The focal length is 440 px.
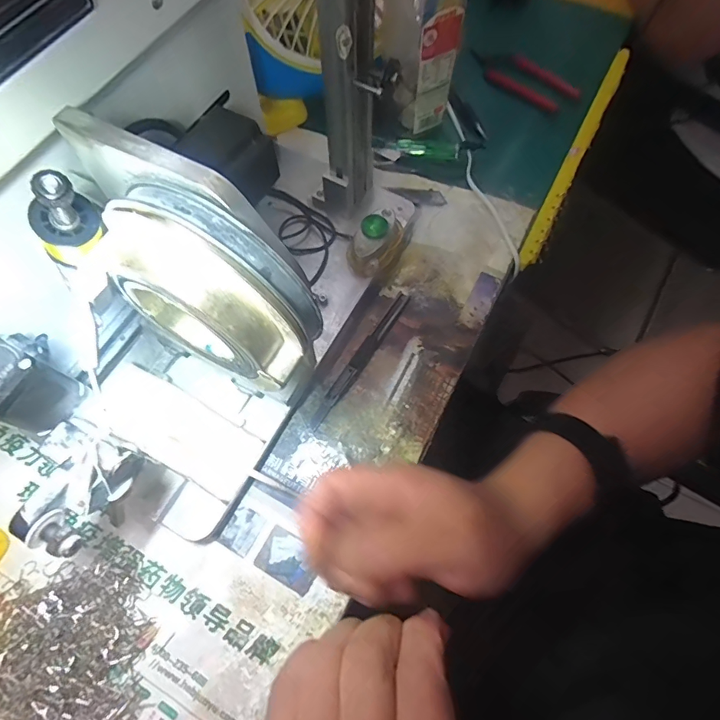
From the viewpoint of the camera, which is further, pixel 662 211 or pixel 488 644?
pixel 662 211

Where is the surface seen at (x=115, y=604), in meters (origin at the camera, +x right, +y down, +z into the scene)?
(-0.173, 0.173, 0.308)

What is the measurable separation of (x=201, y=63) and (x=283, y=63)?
0.121 meters

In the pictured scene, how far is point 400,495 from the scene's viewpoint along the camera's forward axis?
0.218 m

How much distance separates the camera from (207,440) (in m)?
0.328

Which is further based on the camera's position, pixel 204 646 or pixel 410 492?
pixel 204 646

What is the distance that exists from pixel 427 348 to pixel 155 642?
0.980 feet

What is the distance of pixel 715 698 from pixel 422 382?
0.257 meters

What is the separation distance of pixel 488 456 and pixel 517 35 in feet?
1.916

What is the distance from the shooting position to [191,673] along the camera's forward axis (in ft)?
0.966

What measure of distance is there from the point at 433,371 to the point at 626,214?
2.496 ft

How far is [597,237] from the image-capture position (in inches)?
40.15

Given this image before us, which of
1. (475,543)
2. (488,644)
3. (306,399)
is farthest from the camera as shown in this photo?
(306,399)

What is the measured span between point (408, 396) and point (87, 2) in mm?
307

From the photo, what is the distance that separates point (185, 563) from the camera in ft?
1.053

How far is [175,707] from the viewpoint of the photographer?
28.7 centimetres

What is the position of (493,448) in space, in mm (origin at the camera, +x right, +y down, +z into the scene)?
(149, 99, 487)

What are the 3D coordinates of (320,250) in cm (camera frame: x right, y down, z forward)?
(-3.6, -10.0, 39.9)

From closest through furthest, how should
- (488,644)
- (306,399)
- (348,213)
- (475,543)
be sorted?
(475,543), (488,644), (306,399), (348,213)

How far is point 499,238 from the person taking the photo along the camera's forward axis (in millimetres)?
414

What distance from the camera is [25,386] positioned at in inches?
10.34

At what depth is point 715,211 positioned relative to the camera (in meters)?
0.766
